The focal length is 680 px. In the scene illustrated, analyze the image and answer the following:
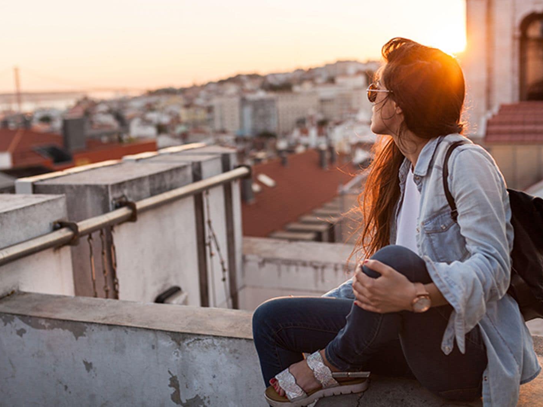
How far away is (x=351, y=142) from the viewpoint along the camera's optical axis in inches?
2098

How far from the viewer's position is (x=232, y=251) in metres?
7.19

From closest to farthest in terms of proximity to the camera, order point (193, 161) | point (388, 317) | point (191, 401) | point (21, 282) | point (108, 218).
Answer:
point (388, 317), point (191, 401), point (21, 282), point (108, 218), point (193, 161)

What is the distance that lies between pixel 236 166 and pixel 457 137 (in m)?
4.84

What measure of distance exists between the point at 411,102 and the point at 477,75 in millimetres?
17227

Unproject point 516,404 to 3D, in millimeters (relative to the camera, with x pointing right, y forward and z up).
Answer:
(813, 2282, -668)

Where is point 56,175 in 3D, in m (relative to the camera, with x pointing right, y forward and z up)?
(-1.57, 4.95, 0.21)

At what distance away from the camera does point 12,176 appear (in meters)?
25.2

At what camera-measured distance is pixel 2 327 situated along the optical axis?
3229 millimetres

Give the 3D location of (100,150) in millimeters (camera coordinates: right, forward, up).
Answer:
(-9702, 38595, 3012)

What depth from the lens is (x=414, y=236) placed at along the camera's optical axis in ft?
8.17

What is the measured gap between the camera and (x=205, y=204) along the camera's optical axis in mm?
6356

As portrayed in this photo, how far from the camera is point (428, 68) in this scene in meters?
2.23

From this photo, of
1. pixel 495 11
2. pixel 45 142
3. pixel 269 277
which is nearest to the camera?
pixel 269 277

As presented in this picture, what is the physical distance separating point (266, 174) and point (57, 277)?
22.1 meters

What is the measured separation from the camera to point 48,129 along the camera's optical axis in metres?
78.1

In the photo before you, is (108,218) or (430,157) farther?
(108,218)

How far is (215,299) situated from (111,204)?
2365 millimetres

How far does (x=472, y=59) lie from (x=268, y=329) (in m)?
17.3

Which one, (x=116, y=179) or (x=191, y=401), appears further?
(x=116, y=179)

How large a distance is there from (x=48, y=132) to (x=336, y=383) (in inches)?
1935

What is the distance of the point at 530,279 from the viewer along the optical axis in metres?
2.17

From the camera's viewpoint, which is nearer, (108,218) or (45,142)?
(108,218)
